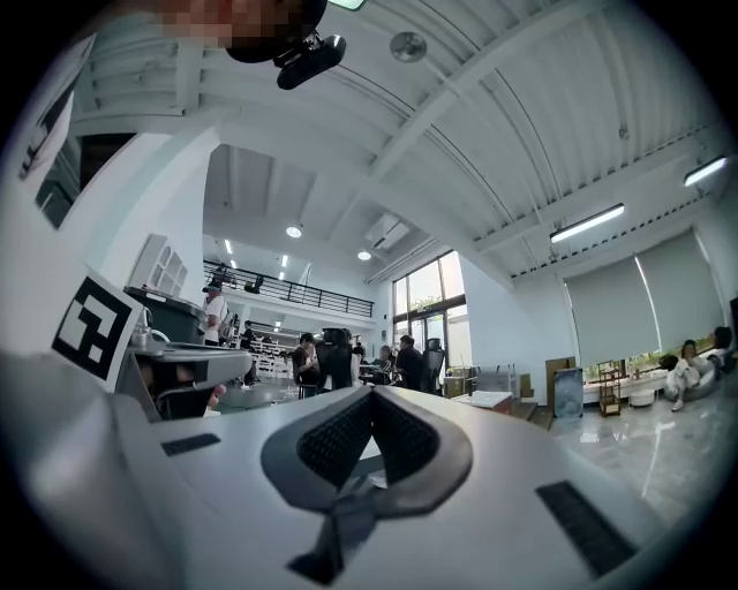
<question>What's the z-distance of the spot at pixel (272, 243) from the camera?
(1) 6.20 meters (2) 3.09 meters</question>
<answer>(1) 6.20 meters</answer>
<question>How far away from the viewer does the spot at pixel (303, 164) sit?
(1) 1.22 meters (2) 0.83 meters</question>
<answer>(1) 1.22 meters</answer>
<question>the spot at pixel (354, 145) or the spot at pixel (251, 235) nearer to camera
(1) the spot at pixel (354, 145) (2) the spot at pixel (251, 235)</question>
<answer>(1) the spot at pixel (354, 145)</answer>
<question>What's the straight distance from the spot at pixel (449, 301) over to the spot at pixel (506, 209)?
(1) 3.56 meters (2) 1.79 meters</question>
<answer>(1) 3.56 meters</answer>
